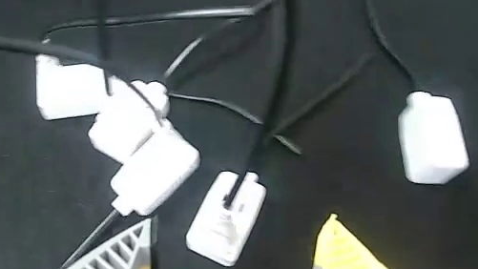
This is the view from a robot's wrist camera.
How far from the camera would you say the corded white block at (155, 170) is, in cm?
25.3 cm.
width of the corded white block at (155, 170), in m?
0.034 m.
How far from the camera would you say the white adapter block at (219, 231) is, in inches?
9.2 in.
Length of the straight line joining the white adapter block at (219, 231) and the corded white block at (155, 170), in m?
0.052 m.
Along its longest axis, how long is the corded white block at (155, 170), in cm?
5.7 cm.
